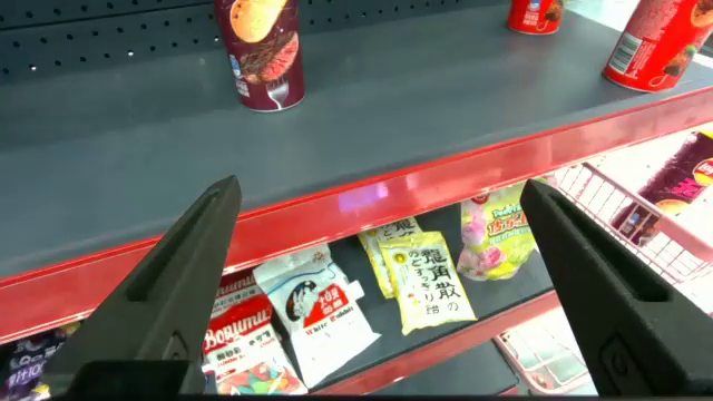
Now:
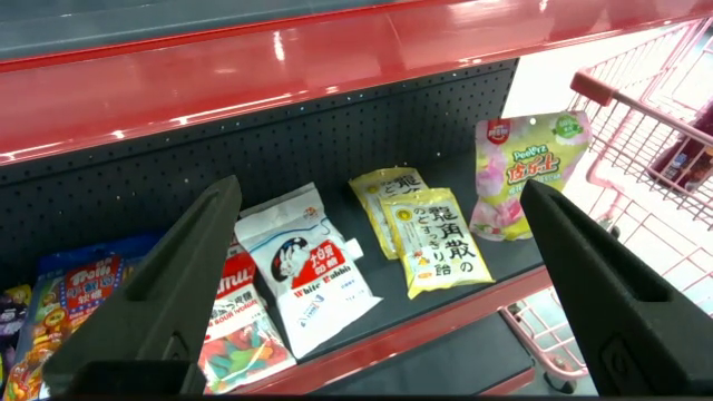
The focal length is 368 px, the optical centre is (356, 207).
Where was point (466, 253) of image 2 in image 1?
[453, 294]
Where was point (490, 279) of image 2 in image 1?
[474, 317]
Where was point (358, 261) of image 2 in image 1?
[359, 300]
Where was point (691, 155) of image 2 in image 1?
[642, 215]
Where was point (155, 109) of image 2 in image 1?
[228, 259]
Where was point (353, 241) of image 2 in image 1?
[356, 282]
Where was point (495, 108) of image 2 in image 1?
hidden
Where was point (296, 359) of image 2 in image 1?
[308, 388]
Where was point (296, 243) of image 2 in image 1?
[307, 286]
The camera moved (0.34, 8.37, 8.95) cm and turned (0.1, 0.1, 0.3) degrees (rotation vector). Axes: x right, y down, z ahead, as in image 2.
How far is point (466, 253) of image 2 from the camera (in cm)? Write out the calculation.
Same point in image 1: (453, 294)
Lens distortion: small
Corrected for the turn = (453, 294) rotated by (-0.1, -0.1, -0.3) degrees = (453, 294)
Disparity in y = 294 - 253 = 41 px
Pixels from centre = 294 - 207 = 87 px
Depth = (focal length × move down - pixels from centre × move ahead) / disparity = (368 × 8.37 - 87 × 8.95) / 41 = (3080.16 - 778.65) / 41 = 2301.51 / 41 = 56.1 cm
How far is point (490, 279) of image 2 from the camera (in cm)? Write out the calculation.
Same point in image 1: (474, 317)
Lens distortion: small
Corrected for the turn = (474, 317) rotated by (-0.1, -0.1, -0.3) degrees = (474, 317)
Disparity in y = 317 - 279 = 38 px
Pixels from centre = 317 - 207 = 110 px
Depth = (focal length × move down - pixels from centre × move ahead) / disparity = (368 × 8.37 - 110 × 8.95) / 38 = (3080.16 - 984.5) / 38 = 2095.66 / 38 = 55.1 cm
